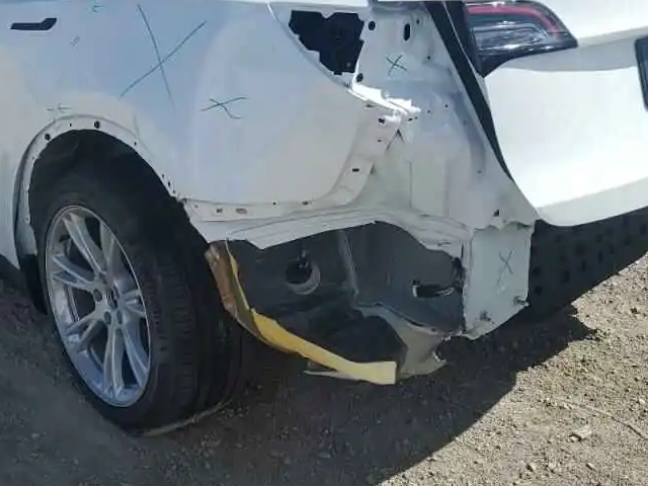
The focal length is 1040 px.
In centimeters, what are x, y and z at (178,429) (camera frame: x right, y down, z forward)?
(-44, 57, 319)

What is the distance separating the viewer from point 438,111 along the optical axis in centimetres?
240

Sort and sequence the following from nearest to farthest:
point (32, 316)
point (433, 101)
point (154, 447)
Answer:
point (433, 101) → point (154, 447) → point (32, 316)

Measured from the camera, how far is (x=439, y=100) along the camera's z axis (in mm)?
2406

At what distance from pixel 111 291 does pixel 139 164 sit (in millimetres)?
416

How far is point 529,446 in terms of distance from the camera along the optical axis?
3197mm

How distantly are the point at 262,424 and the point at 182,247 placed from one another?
2.34ft

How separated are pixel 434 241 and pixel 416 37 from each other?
0.48 metres

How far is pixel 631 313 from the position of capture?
157 inches

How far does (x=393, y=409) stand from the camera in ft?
11.1

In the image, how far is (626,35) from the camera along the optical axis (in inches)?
107

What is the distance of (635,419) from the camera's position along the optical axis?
333 cm

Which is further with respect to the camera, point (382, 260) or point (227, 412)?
point (227, 412)

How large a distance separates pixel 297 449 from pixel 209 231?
835 mm

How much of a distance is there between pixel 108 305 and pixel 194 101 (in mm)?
830

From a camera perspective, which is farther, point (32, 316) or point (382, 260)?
point (32, 316)

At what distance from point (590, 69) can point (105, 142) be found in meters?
1.36

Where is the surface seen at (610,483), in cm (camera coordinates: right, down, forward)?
(78, 65, 303)

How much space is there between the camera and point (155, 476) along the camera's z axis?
3.03 meters

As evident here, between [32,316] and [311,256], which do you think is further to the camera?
[32,316]

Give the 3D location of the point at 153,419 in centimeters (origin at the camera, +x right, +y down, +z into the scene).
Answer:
(-50, 51, 304)

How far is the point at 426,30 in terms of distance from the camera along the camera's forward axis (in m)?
2.41

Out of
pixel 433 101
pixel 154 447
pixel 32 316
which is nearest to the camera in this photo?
pixel 433 101
